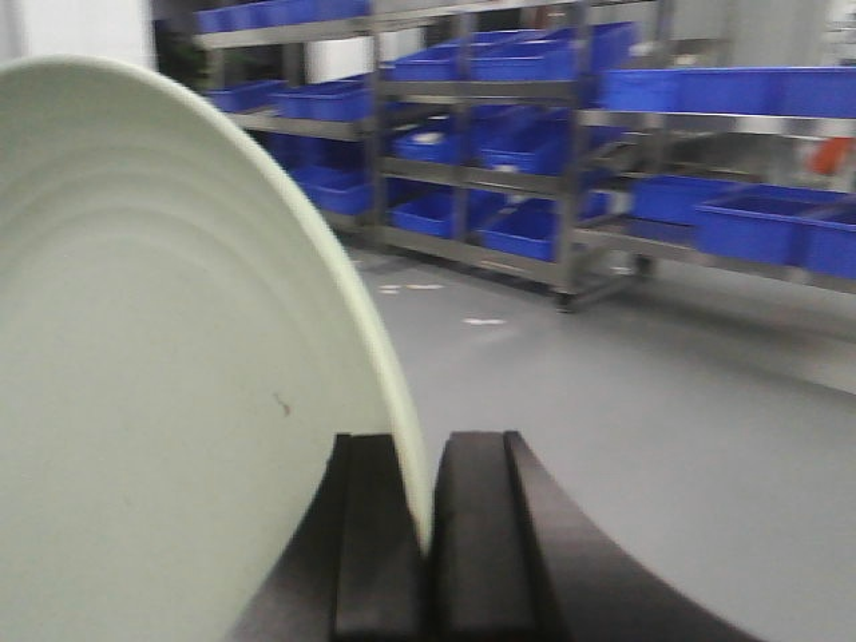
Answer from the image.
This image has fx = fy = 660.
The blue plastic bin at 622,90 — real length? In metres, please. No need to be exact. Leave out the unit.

0.30

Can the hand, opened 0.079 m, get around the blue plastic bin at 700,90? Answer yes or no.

no

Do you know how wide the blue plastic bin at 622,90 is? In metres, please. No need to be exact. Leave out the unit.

0.15

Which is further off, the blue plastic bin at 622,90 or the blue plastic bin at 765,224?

blue plastic bin at 622,90

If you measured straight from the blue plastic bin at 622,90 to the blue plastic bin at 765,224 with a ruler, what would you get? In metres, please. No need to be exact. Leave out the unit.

0.78

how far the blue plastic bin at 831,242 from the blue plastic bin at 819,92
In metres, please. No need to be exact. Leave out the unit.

0.48

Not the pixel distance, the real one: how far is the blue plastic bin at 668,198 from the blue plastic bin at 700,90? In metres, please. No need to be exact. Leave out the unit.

0.56

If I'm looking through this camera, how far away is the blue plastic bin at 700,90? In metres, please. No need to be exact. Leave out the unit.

2.42

